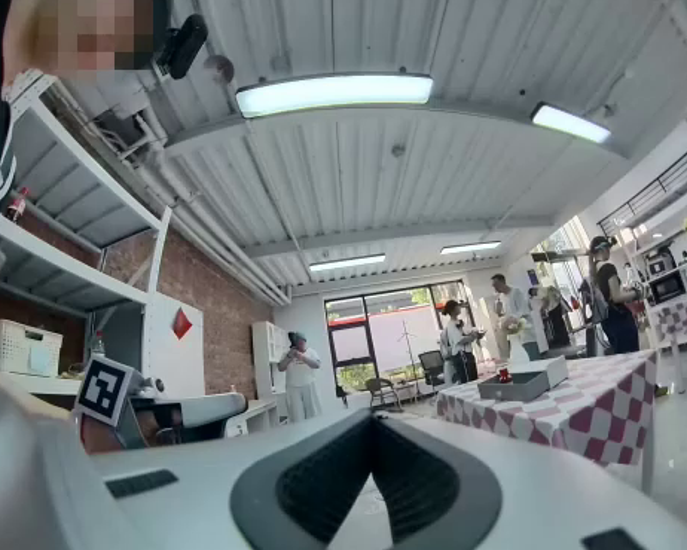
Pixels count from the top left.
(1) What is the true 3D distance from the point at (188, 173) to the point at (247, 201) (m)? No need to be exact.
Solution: 0.74
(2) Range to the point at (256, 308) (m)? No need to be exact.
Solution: 4.23
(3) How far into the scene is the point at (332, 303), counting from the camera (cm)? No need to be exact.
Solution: 531
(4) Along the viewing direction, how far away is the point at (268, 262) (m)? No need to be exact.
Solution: 4.05
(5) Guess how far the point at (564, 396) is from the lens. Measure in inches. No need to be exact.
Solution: 16
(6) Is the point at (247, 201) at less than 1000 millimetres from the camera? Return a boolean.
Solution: false
